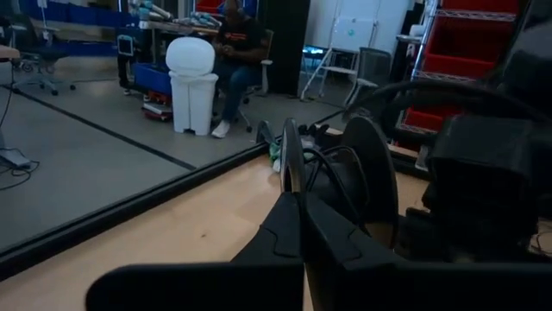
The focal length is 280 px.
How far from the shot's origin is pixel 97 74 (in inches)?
174.36

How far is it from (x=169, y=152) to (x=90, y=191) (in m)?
0.750

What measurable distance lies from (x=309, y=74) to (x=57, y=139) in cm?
382.5

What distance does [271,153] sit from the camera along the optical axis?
1.816 feet

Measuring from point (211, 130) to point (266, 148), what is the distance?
249.9cm

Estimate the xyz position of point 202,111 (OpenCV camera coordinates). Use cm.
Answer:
(-75.2, -46.4, 277.8)

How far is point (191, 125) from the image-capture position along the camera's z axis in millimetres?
2852

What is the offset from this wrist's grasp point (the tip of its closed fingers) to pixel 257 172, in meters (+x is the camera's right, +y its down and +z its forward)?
(-0.047, 0.007, 0.395)

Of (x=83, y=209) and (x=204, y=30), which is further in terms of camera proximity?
(x=204, y=30)

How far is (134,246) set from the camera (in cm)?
30.1

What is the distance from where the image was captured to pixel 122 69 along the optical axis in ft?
11.939

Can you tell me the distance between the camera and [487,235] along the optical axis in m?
0.162

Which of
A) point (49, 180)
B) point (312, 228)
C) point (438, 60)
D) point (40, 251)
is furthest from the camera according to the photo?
point (49, 180)

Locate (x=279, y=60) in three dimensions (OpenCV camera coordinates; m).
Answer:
(0.030, -1.424, 4.107)

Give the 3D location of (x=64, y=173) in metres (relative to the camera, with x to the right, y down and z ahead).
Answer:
(-1.442, 0.104, 1.865)

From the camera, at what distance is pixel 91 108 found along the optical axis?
126.17 inches

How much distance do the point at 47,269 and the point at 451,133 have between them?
352mm

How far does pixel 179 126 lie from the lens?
2.860 meters

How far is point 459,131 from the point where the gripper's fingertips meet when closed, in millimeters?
111

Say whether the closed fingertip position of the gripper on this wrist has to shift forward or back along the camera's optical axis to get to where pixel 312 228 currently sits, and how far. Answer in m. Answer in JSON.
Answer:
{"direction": "back", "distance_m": 0.029}

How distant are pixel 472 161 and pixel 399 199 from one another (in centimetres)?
35.1

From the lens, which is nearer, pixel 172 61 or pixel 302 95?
pixel 172 61

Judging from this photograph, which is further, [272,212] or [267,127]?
[267,127]

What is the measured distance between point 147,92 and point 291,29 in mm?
2183

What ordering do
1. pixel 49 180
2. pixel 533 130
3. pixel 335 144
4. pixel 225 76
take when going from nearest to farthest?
1. pixel 533 130
2. pixel 335 144
3. pixel 49 180
4. pixel 225 76

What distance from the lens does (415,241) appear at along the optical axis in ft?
0.561

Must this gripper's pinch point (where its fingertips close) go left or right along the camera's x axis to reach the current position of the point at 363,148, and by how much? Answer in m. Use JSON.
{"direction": "right", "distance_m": 0.036}
